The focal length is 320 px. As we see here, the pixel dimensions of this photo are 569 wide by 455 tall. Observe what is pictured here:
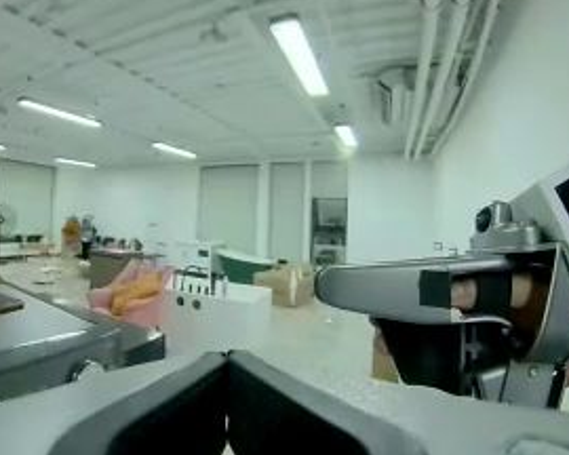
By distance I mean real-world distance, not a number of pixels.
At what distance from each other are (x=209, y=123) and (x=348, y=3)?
3.218 meters

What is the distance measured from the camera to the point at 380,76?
3.119 m

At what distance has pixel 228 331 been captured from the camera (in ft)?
10.452

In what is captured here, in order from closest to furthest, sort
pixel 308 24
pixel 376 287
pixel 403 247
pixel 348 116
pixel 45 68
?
pixel 376 287, pixel 308 24, pixel 45 68, pixel 348 116, pixel 403 247

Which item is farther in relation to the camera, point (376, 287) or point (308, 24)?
point (308, 24)

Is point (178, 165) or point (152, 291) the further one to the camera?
point (178, 165)

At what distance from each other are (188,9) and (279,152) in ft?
10.791

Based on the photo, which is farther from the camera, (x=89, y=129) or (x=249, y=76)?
(x=89, y=129)

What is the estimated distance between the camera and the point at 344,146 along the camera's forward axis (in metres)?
5.197

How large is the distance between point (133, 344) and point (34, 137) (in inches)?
219.72

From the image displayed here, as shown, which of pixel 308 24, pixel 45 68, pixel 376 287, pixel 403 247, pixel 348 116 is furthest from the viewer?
pixel 403 247

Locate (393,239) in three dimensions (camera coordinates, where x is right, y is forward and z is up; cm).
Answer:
(175.8, 515.3, -20.3)

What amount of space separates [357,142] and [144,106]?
3309 mm

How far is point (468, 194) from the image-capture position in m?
3.099

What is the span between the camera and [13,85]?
2.876 m

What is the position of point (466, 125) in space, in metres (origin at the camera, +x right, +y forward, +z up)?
(1.920, 3.052, 1.003)

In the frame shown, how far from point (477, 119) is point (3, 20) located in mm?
4214

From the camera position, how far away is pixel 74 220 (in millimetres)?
5393

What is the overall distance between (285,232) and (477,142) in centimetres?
334.8

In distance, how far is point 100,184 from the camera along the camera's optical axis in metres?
5.509

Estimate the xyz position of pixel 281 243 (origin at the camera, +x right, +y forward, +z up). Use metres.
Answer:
(-0.050, 5.446, -0.274)

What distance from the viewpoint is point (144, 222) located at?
18.226 ft

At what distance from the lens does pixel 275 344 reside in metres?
3.548
